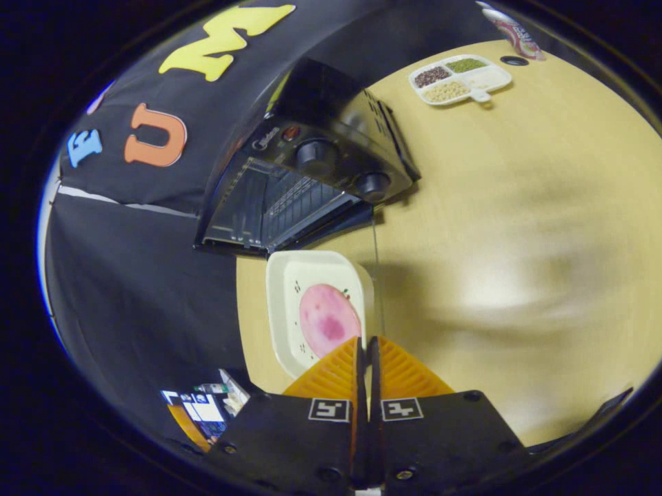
What depth does the camera see the pink food at (329, 320) at in cm? No need to be exact.
=> 18 centimetres.
At what distance from the camera does point (224, 246) appear in cm? No need to be exact.
=> 39 centimetres.
Which is further into the scene, point (346, 346) or point (266, 240)?
=> Point (266, 240).
Estimate depth: point (494, 164). (Unit: cm) No need to be exact.
=> 17 centimetres.
What's the distance between point (494, 164) and the pink food at (329, 320) in cm? No need to be exact.
=> 24 centimetres.
